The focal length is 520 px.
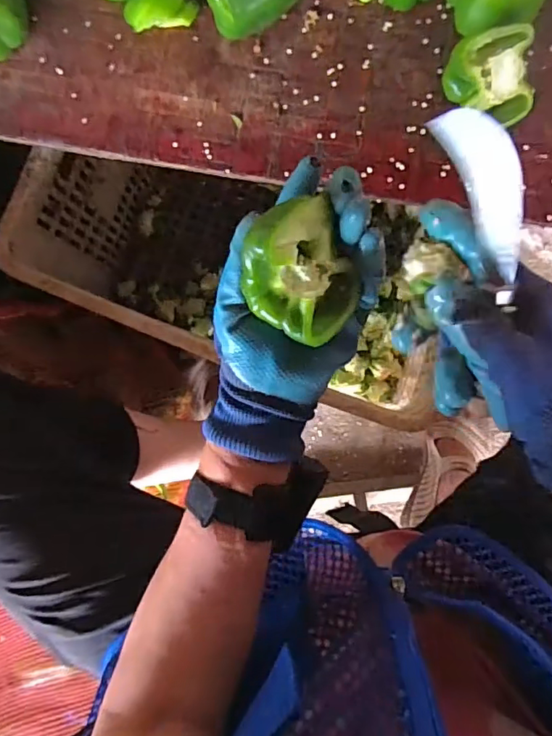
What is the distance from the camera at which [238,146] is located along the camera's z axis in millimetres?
481

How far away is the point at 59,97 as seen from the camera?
50.7cm

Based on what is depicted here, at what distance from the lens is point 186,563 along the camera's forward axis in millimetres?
331

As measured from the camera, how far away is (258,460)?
34.1cm

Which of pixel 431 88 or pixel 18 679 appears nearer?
pixel 431 88

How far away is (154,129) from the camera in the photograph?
0.492 m

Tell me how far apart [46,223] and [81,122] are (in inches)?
6.30

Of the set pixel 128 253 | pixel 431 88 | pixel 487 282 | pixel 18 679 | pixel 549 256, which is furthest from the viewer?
pixel 128 253

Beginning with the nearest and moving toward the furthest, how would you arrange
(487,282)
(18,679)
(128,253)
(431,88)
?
(487,282) < (431,88) < (18,679) < (128,253)

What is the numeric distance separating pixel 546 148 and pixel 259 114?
264 millimetres

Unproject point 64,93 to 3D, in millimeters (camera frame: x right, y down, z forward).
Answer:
(-211, -274, 507)

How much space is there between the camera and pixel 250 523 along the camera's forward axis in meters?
0.337

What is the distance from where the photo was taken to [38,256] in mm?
617

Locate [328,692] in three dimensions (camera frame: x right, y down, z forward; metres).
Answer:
(0.030, 0.178, 0.294)

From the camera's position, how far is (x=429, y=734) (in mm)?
213

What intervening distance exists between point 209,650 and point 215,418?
14.3 centimetres

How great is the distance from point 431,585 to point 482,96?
15.80 inches

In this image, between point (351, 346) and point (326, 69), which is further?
point (326, 69)

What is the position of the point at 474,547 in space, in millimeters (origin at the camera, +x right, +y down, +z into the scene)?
(155, 139, 404)

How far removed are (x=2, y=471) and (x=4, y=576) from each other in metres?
0.094

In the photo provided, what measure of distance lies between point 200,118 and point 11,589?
445mm

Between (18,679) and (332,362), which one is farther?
(18,679)

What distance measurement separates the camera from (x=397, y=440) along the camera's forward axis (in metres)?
0.796
